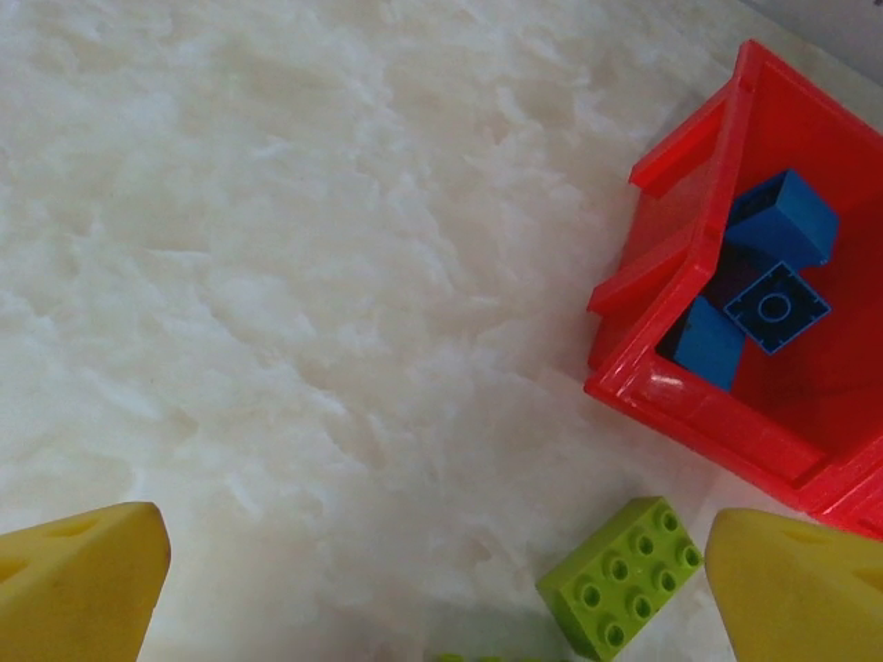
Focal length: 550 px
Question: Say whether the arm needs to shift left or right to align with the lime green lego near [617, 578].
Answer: right

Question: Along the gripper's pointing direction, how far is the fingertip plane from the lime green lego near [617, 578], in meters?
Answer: about 0.077 meters

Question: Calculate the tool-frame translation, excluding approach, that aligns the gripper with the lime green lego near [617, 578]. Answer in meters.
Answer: right 0.070 meters, then down 0.103 meters

